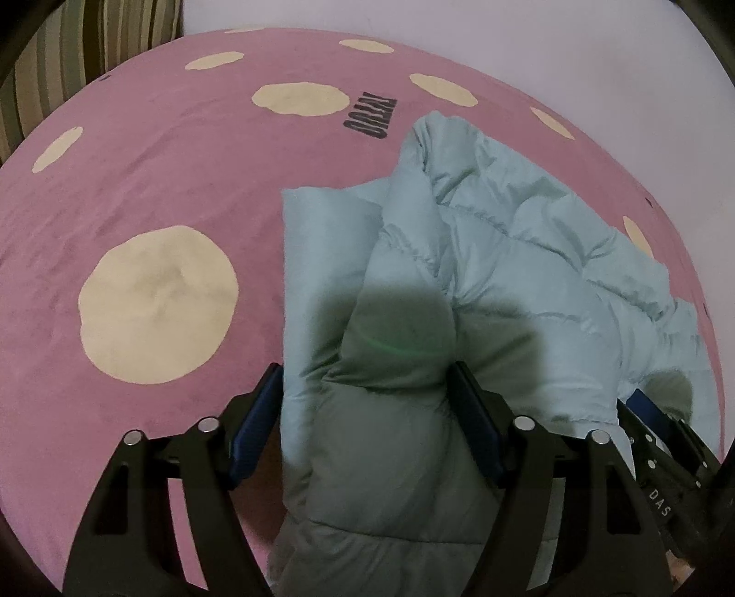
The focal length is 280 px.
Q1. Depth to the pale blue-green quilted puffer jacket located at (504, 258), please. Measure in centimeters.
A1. 15.4 centimeters

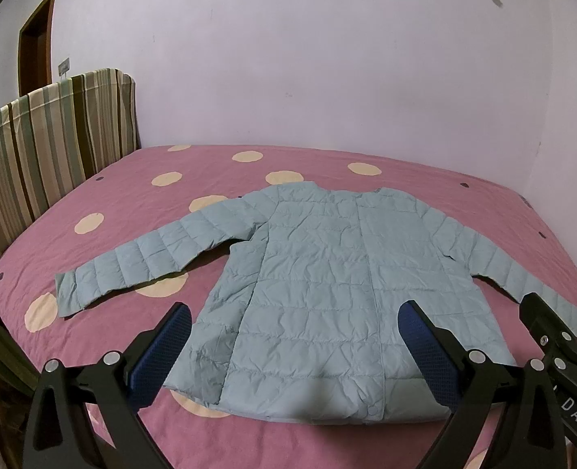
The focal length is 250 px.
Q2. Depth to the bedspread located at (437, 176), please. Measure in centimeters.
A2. 80.0 centimeters

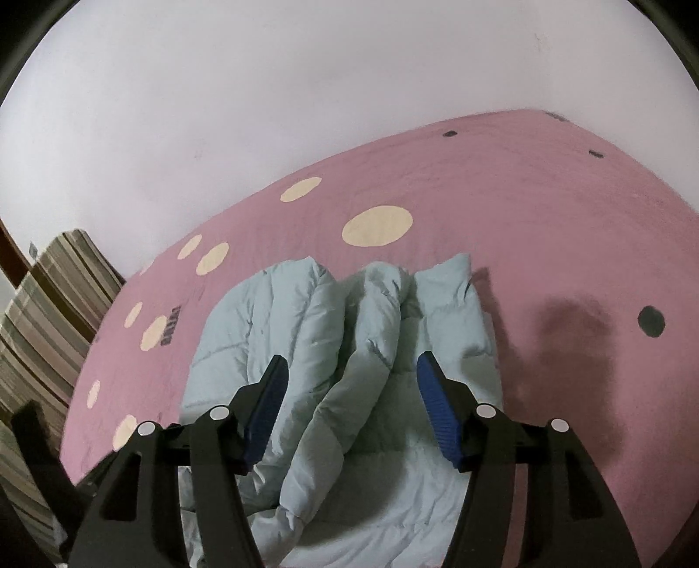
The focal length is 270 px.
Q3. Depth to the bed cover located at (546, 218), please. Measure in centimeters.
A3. 26.0 centimeters

